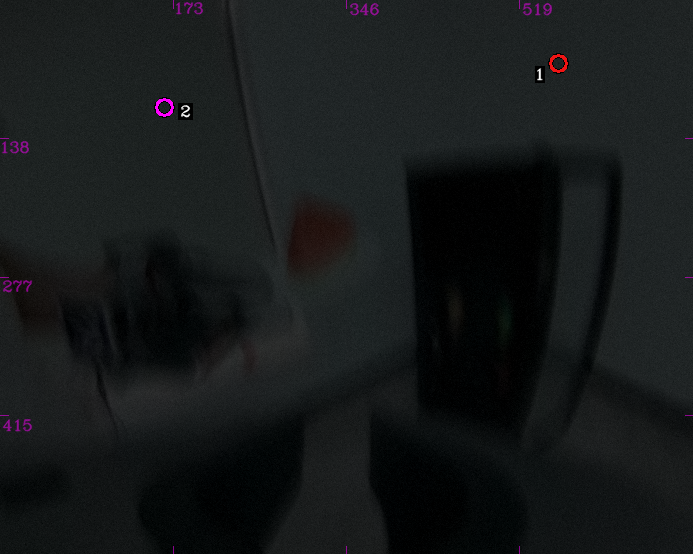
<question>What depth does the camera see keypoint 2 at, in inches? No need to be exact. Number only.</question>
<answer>32</answer>
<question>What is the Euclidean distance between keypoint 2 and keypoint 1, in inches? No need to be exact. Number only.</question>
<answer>60</answer>
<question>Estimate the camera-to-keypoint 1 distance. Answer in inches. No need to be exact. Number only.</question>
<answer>29</answer>
